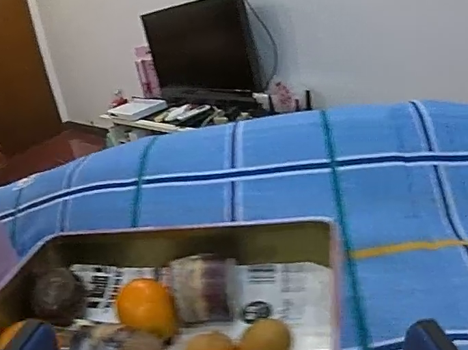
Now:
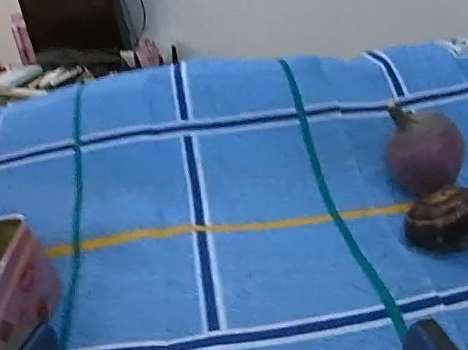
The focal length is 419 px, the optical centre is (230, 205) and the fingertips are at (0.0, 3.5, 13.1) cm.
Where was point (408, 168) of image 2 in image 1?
out of view
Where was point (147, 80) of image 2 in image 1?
[388, 115]
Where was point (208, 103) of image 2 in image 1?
[448, 139]
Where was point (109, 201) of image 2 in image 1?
[370, 216]
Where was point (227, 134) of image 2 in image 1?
[466, 166]
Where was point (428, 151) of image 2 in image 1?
out of view
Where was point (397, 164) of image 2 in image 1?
out of view
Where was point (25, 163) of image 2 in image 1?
[277, 176]
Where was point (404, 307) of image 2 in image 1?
out of view
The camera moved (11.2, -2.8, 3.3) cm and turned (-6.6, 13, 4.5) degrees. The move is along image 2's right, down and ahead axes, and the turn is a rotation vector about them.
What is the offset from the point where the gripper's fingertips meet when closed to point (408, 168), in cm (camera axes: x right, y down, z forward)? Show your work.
Same point in image 1: out of view, so can't triangulate
Depth by eye ≈ 23.4 cm
Right of the camera ≈ 10.6 cm
Down from the camera ≈ -2.2 cm
Offset = (right, down, depth) - fingertips = (10.6, -2.2, 23.4) - (0.0, 3.5, 13.1) = (10.6, -5.7, 10.3) cm
Between the fingers? no
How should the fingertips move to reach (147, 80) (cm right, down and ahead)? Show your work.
Same point in image 1: (388, 115)
Lens distortion: too large to triangulate
Depth by eye ≈ 29.6 cm
Right of the camera ≈ -6.2 cm
Down from the camera ≈ -9.2 cm
Offset = (right, down, depth) - fingertips = (-6.2, -9.2, 29.6) - (0.0, 3.5, 13.1) = (-6.2, -12.7, 16.5) cm
Between the fingers? no
